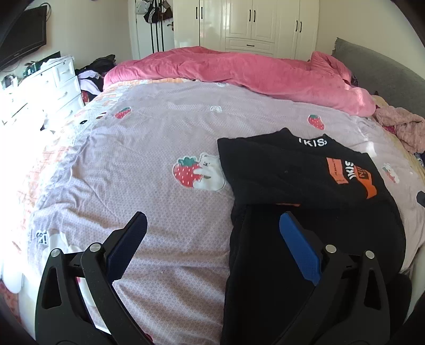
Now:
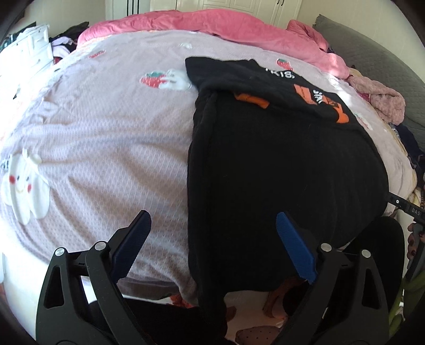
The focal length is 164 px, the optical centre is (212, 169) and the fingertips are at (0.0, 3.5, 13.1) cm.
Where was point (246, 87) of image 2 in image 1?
[282, 197]
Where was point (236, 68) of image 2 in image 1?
[270, 155]
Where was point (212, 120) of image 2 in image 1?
[247, 251]
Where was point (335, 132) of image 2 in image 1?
[362, 210]
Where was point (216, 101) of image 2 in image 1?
[251, 218]
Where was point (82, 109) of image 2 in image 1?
[116, 204]
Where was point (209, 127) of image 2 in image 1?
[245, 261]
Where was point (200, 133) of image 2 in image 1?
[236, 271]
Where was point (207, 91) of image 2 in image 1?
[243, 206]
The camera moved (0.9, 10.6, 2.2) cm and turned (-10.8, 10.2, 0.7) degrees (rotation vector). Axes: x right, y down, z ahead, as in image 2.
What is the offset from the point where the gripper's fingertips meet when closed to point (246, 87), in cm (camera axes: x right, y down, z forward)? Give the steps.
Match in image 1: (282, 197)
Lens distortion: too large to triangulate
Depth: about 20.1 cm
Right of the camera: about 4.7 cm
Down from the camera: about -11.1 cm
Offset = (right, down, depth) - fingertips = (4.7, -11.1, 20.1) - (0.0, 3.5, 13.1) = (4.7, -14.6, 7.0) cm
Between the fingers? no
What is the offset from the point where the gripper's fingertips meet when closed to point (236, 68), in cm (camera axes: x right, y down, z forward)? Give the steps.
Match in image 1: (270, 155)
Lens distortion: too large to triangulate
Depth: about 25.0 cm
Right of the camera: about 4.3 cm
Down from the camera: about -18.0 cm
Offset = (right, down, depth) - fingertips = (4.3, -18.0, 25.0) - (0.0, 3.5, 13.1) = (4.3, -21.5, 11.9) cm
Between the fingers? no
